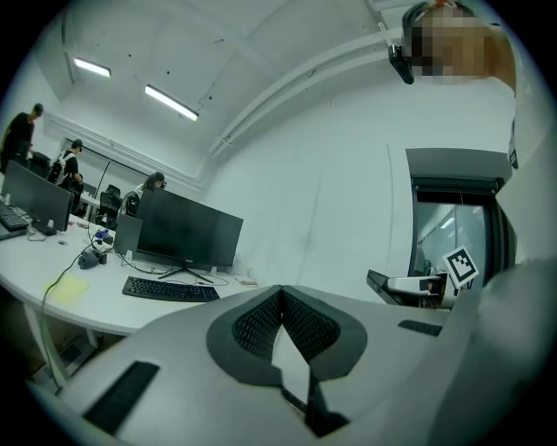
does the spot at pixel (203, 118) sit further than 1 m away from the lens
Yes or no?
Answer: yes
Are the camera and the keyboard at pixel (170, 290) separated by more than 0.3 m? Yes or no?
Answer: yes
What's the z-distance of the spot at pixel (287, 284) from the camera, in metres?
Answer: ~0.84 m
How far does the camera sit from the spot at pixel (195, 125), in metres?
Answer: ~2.30 m
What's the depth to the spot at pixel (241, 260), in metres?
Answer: ~1.13 m
